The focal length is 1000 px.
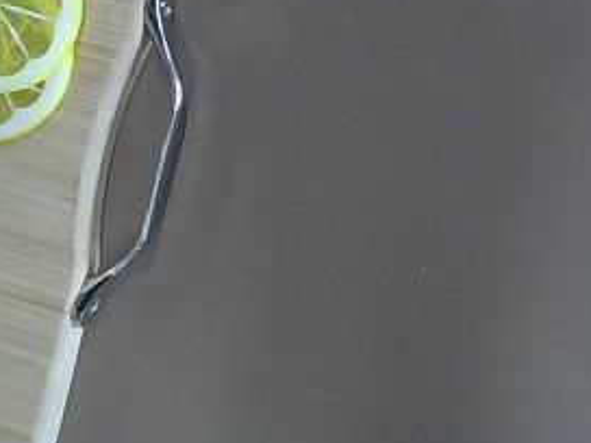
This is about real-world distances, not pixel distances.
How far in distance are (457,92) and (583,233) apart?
0.06 m

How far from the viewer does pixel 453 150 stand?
0.32 meters

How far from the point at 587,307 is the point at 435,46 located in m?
0.10

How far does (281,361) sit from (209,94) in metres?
0.09

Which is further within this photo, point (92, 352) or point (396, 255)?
point (92, 352)

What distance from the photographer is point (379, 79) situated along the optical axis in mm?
326

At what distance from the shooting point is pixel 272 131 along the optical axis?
0.34 metres

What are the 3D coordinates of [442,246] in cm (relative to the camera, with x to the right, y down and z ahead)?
(4.8, 0.8, 32.8)

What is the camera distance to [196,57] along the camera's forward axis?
339 millimetres

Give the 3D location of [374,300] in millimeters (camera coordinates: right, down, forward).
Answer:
(27, 26, 335)

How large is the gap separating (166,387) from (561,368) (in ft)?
0.44

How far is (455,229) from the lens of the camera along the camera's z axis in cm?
32.7

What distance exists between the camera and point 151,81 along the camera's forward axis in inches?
13.32

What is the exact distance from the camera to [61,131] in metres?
0.34

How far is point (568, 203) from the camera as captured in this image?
31.8 centimetres

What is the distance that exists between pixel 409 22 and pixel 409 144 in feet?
0.13

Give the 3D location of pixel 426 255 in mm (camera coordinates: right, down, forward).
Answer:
(43, 11, 330)

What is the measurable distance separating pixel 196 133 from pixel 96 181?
0.121 ft

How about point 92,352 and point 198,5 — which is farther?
point 92,352

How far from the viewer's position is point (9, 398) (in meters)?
0.35

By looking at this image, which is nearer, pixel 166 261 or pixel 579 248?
pixel 579 248
